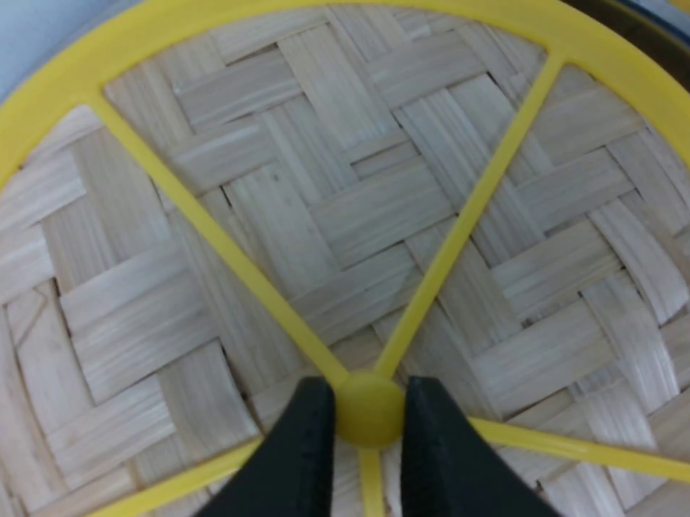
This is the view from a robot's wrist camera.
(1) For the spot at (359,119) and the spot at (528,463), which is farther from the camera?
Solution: The spot at (359,119)
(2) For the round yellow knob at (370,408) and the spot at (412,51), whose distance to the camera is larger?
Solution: The spot at (412,51)
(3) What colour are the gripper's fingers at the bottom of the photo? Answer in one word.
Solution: Black
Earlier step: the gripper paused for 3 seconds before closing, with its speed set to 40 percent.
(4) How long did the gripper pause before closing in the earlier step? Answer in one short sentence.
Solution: It paused for 3 seconds.
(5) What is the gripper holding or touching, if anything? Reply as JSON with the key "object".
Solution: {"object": "round knob"}
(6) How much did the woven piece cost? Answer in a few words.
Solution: Can't tell from the photo.
